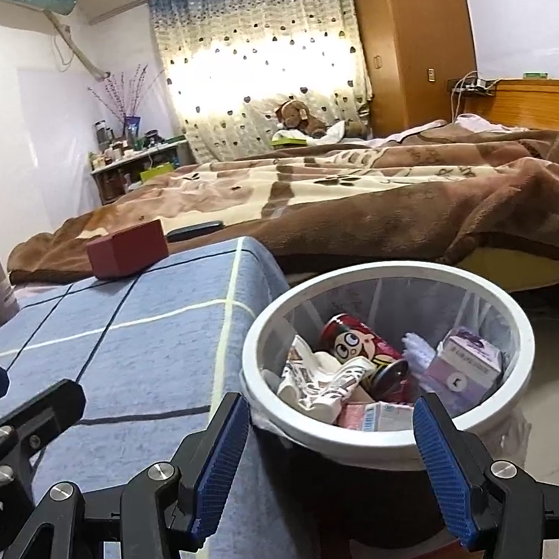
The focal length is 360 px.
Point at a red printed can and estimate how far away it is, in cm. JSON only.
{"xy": [346, 338], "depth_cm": 34.6}
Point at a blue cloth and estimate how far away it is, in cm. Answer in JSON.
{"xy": [169, 350], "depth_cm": 30.5}
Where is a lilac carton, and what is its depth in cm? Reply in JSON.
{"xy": [468, 364], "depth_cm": 25.1}
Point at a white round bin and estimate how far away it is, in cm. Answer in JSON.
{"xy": [398, 298], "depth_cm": 38.5}
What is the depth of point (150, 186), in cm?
145.4
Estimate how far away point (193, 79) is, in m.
2.11
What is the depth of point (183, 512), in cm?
6.5
